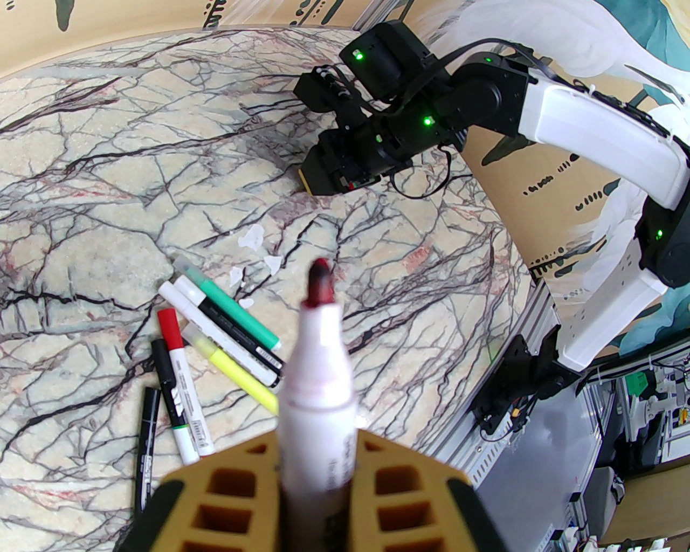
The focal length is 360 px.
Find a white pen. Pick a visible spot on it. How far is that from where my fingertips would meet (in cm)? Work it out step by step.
Where the fingertips would meet: pixel (295, 430), depth ~ 9.2 cm
White pen: pixel (317, 372), depth ~ 5.9 cm
Forward = object depth - fingertip depth = 5.9 - 9.2 = -3.3 cm
Right of the fingertips ~ 0.6 cm
Down from the fingertips ~ -2.8 cm
Total distance = sqrt(forward**2 + right**2 + down**2) = sqrt((-3.3)**2 + 0.6**2 + (-2.8)**2) = 4.4 cm
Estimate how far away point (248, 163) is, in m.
0.42
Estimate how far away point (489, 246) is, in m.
0.61
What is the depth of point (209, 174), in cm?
39.0
